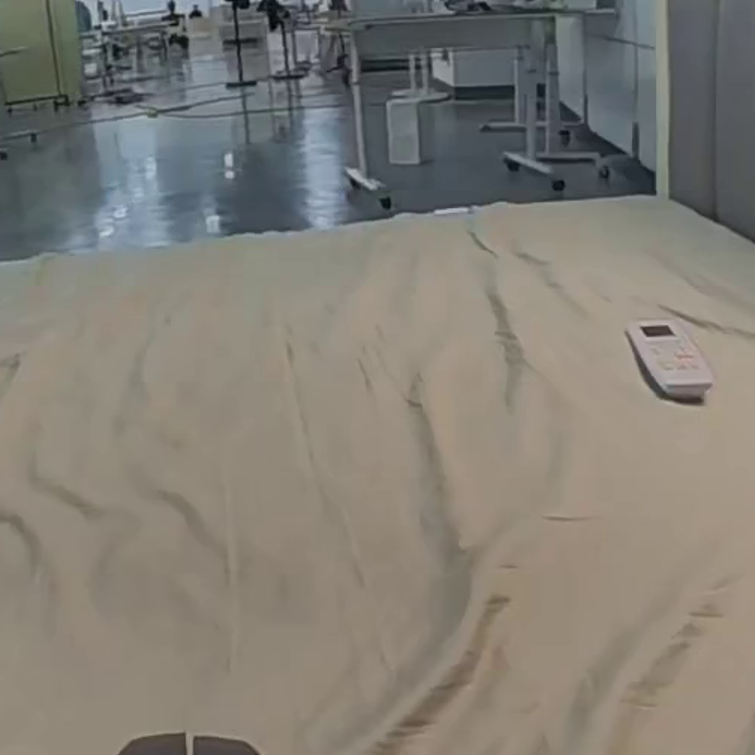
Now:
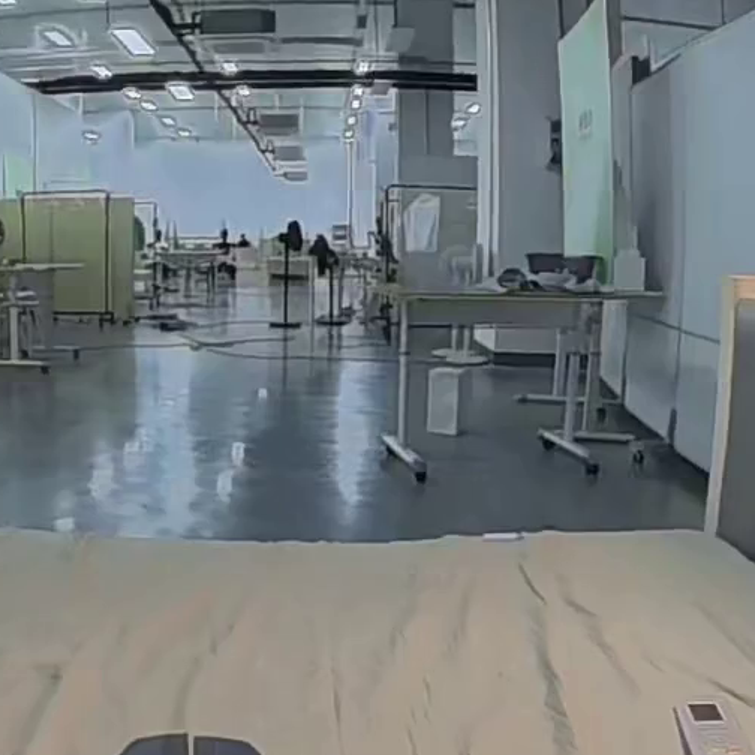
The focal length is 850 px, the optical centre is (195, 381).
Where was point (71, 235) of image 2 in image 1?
[13, 24]
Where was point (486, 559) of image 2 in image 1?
[436, 230]
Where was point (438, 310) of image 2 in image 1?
[387, 38]
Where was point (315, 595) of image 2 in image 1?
[267, 271]
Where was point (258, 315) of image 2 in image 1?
[214, 79]
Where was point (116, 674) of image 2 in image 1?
[74, 354]
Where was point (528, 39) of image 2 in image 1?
out of view
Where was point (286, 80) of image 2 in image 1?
out of view
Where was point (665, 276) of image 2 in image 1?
out of view
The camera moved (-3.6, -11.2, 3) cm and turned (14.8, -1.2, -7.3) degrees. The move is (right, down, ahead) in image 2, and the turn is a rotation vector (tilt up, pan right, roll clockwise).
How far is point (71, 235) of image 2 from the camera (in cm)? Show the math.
In image 1: (13, 24)
Lens distortion: too large to triangulate
Depth: about 729.6 cm
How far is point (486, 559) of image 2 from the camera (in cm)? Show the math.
In image 1: (436, 230)
Lens distortion: too large to triangulate
Depth: about 110.3 cm
